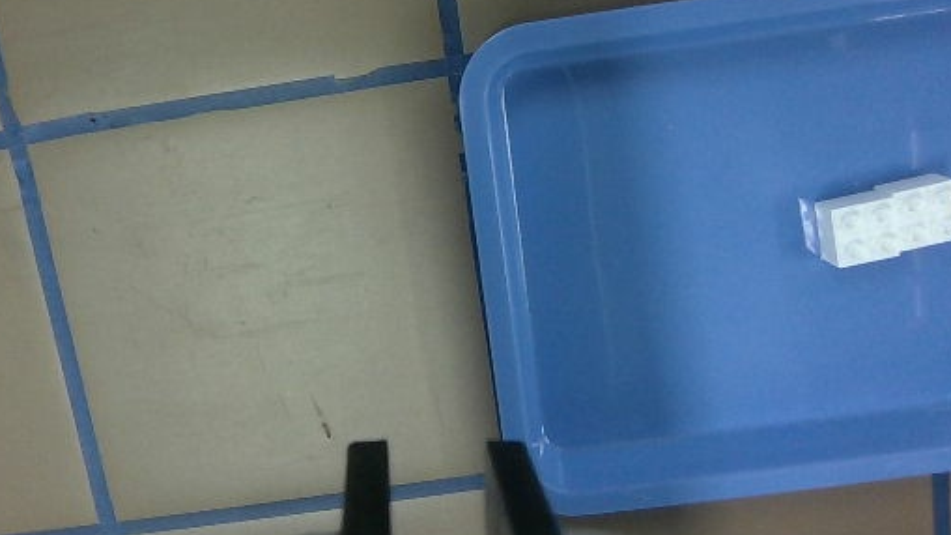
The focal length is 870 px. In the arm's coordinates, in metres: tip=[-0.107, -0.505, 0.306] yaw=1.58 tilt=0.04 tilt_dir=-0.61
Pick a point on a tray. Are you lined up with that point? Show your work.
Tray: at (686, 360)
Spot straight below the gripper: (410, 205)
Gap right in the picture ≈ 0.152 m
Gap up in the picture ≈ -0.089 m
Picture right, in the arm's axes = (cos(yaw), sin(yaw)) = (cos(1.58), sin(1.58)) = (-0.009, 1.000)
Picture up, in the arm's axes = (-sin(yaw), cos(yaw)) = (-1.000, -0.009)
Move = gap right × picture right + gap up × picture up = 0.152 × (-0.009, 1.000) + (-0.089) × (-1.000, -0.009) = (0.088, 0.153) m
Target = tip + move = (-0.107, -0.505) + (0.088, 0.153) = (-0.019, -0.352) m
Length of the move = √(0.088² + 0.153²) = 0.177 m
Lined up (within 0.02 m)? 0.177 ≥ 0.02, so no
